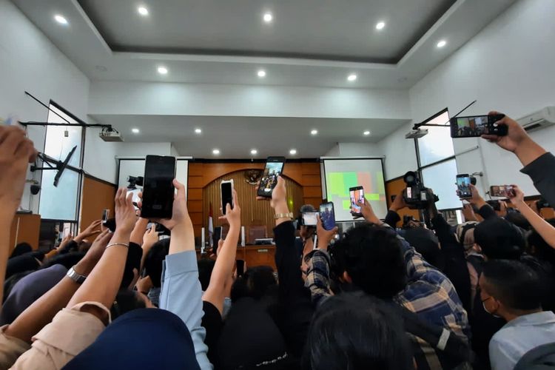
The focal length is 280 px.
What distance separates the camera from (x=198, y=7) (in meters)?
4.77

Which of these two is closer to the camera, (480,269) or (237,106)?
(480,269)

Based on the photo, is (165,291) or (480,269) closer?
(165,291)

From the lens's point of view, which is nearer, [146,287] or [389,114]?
[146,287]

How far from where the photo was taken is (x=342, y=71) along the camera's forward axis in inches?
250

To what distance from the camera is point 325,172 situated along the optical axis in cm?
812

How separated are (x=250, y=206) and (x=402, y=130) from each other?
17.3ft

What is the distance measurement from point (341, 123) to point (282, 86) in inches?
69.1

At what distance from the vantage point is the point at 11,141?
543 millimetres

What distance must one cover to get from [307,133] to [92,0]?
17.4 ft

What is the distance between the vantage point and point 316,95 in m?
6.94

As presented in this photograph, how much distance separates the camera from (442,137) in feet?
20.6

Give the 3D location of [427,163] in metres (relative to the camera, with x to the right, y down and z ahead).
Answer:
(3.61, -0.51, 6.72)

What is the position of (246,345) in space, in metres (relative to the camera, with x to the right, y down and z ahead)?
(-0.10, 0.54, 0.93)

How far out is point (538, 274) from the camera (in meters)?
1.10

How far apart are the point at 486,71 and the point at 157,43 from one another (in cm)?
629

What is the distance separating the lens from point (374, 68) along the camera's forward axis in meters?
6.32

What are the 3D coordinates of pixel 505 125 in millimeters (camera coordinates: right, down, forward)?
(839, -220, 1029)

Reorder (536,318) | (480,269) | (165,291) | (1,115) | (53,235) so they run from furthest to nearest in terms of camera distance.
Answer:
(53,235) → (1,115) → (480,269) → (536,318) → (165,291)

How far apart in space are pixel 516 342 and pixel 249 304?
92cm

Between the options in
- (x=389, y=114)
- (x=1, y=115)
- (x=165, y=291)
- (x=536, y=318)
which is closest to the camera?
(x=165, y=291)

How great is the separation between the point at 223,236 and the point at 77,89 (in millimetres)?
5010

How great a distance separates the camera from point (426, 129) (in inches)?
239
